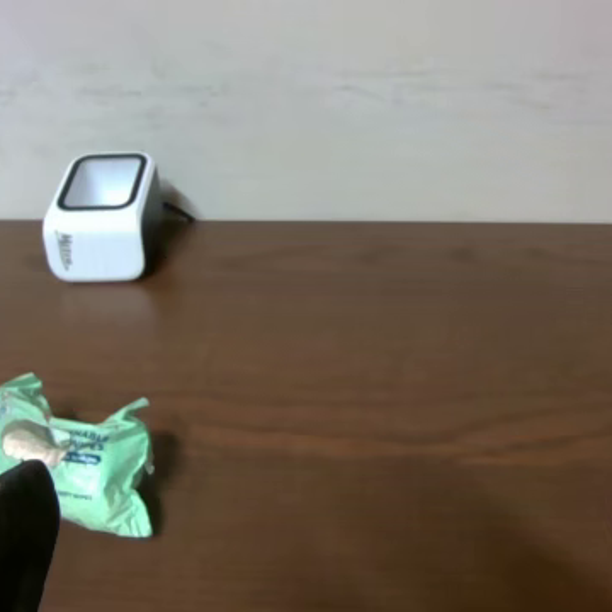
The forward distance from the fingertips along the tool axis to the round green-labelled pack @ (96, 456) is 5.5 inches.
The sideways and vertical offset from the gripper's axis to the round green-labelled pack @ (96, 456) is 4.4 inches left and 4.2 inches down.
